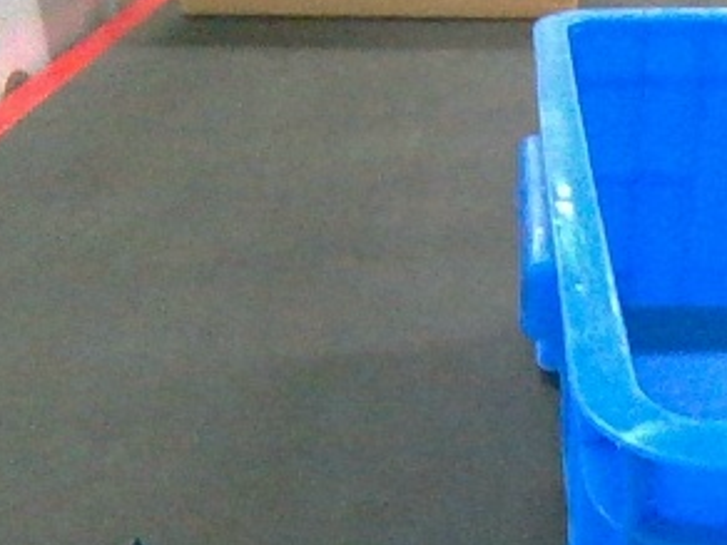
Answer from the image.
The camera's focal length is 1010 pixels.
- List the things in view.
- A blue plastic bin, a dark grey surface, a red strip along its edge, and part of a light brown object at the top are in view.
- I want to know how far the dark bench seen at column 242, row 342 is from the camera. Report lengths in centimeters. Format: JSON
- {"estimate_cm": 56.5}
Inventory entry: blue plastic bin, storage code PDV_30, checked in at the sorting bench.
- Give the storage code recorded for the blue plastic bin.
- PDV_30
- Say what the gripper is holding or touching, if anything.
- The gripper does not appear to be holding or touching anything.
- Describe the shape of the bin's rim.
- The visible part of the rim has straight sides that meet in rounded corners.
- Which of pixel column 379, row 523 and pixel column 163, row 394 is at the front, depth-wise? Format: JSON
- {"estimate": "pixel column 379, row 523"}
